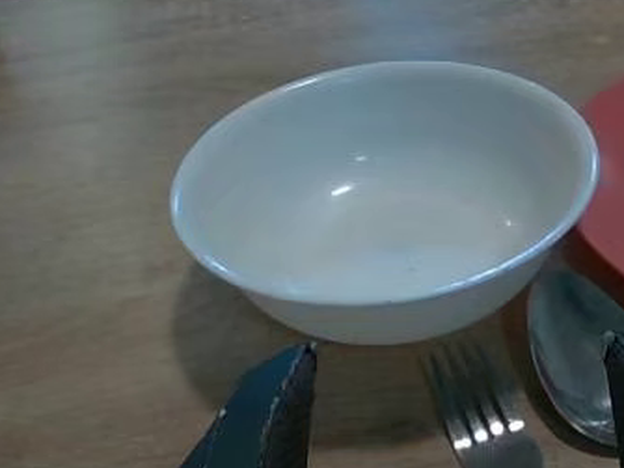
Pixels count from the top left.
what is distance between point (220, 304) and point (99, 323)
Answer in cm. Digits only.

4.8

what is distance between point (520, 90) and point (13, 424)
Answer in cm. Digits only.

22.4

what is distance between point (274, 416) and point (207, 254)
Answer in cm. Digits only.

16.8

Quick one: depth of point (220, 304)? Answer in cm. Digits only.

30.0

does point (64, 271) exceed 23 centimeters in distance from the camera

Yes.

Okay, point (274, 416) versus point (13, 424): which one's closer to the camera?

point (274, 416)

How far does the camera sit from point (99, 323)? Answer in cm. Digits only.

30.4

